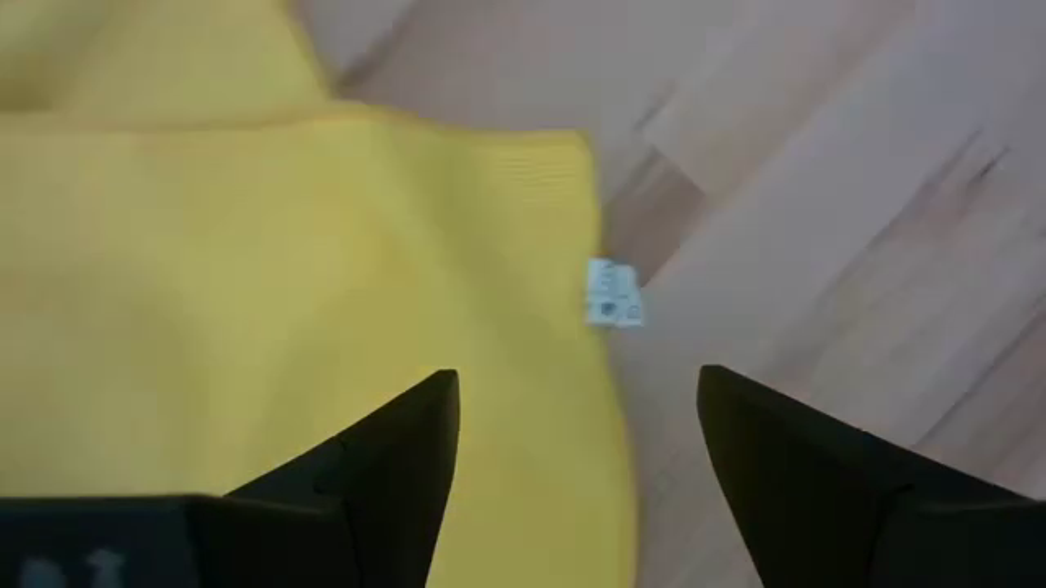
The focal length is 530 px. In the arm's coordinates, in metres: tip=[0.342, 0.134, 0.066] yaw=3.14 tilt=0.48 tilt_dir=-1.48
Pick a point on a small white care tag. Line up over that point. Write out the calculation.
Small white care tag: pixel (612, 299)
Where the gripper would land: (570, 384)
Error right in the image ≈ 0.014 m
Error up in the image ≈ 0.027 m
Image right, in the arm's axes = (cos(yaw), sin(yaw)) = (cos(3.14), sin(3.14)) = (-1.000, 0.002)
Image up, in the arm's axes = (-sin(yaw), cos(yaw)) = (-0.002, -1.000)
Move = error right × image right + error up × image up = 0.014 × (-1.000, 0.002) + 0.027 × (-0.002, -1.000) = (-0.014, -0.027) m
New position = tip + move = (0.342, 0.134) + (-0.014, -0.027) = (0.328, 0.107) m
Distance to move = √((-0.014)² + (-0.027)²) = 0.030 m
Already lined up (within 0.02 m)? 0.030 ≥ 0.02, so no
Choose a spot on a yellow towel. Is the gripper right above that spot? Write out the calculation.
Yellow towel: pixel (281, 247)
Where the gripper would land: (570, 384)
Error right in the image ≈ -0.101 m
Error up in the image ≈ 0.049 m
Image right, in the arm's axes = (cos(yaw), sin(yaw)) = (cos(3.14), sin(3.14)) = (-1.000, 0.002)
Image up, in the arm's axes = (-sin(yaw), cos(yaw)) = (-0.002, -1.000)
Move = error right × image right + error up × image up = -0.101 × (-1.000, 0.002) + 0.049 × (-0.002, -1.000) = (0.101, -0.049) m
New position = tip + move = (0.342, 0.134) + (0.101, -0.049) = (0.443, 0.085) m
Distance to move = √(0.101² + (-0.049)²) = 0.112 m
Lined up (within 0.02 m)? 0.112 ≥ 0.02, so no
